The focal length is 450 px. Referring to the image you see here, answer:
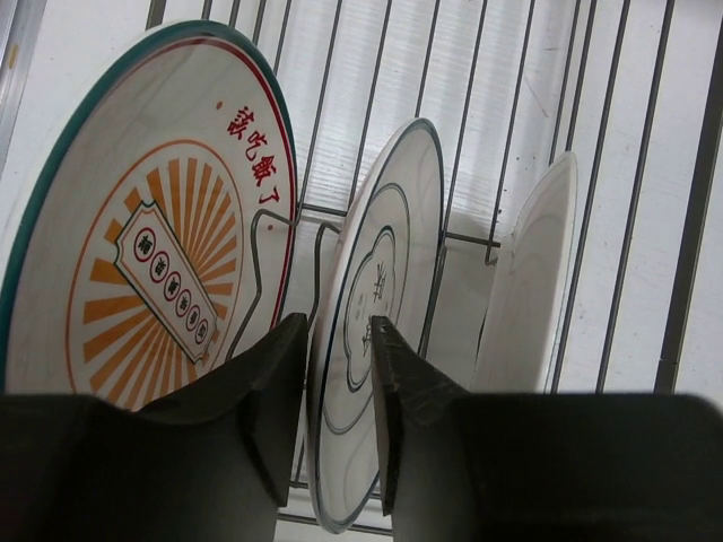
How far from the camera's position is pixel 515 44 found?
1.002 ft

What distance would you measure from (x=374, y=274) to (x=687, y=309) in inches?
10.22

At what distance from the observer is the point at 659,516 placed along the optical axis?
0.029 metres

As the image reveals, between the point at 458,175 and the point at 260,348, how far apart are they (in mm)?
231

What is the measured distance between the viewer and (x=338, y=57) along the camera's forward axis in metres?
0.293

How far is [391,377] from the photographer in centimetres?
9.0

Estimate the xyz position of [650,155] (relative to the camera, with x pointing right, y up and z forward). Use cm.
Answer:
(21.4, 8.7, 31.6)

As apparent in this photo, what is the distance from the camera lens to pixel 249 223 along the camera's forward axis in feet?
0.793

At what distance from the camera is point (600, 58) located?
1.022 ft

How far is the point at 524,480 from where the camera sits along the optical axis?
0.100 feet

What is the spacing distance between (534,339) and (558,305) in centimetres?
1.2

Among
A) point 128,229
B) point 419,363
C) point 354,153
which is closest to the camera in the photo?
point 419,363

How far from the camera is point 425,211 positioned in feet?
0.779

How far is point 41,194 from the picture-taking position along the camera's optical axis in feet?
0.295

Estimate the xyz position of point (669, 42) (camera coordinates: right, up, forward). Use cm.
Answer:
(22.8, 16.8, 31.6)

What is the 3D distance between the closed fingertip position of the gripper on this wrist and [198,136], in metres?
0.096

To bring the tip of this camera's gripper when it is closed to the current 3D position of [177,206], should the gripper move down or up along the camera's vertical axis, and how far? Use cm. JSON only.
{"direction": "up", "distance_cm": 4.4}

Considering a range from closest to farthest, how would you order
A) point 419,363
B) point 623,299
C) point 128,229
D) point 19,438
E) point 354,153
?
1. point 19,438
2. point 419,363
3. point 128,229
4. point 354,153
5. point 623,299

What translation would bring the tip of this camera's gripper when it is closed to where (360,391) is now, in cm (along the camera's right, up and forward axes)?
(0.9, -3.9, 6.4)

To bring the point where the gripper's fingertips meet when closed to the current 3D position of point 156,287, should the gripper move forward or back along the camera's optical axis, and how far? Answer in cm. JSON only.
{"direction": "forward", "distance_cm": 2.1}

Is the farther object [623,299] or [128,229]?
[623,299]

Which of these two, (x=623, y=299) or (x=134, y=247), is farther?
(x=623, y=299)

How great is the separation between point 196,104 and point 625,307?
1.011 ft

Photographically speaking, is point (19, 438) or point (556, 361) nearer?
point (19, 438)

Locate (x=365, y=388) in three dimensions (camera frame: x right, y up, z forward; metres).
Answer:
(0.006, -0.057, 0.222)

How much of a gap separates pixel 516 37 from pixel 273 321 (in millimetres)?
255

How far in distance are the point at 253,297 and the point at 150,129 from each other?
0.133m
